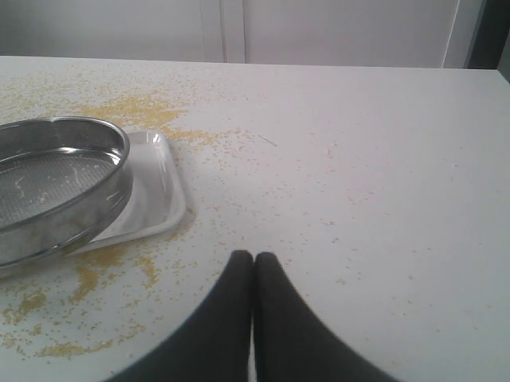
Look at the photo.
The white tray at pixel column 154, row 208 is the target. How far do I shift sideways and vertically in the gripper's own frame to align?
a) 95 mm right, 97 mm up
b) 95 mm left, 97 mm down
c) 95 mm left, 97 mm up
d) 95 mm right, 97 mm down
b

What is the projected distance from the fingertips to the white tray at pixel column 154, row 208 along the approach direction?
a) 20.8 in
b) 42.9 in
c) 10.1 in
c

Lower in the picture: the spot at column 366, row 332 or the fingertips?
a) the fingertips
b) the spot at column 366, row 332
b

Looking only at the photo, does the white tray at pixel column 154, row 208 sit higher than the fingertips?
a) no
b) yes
b

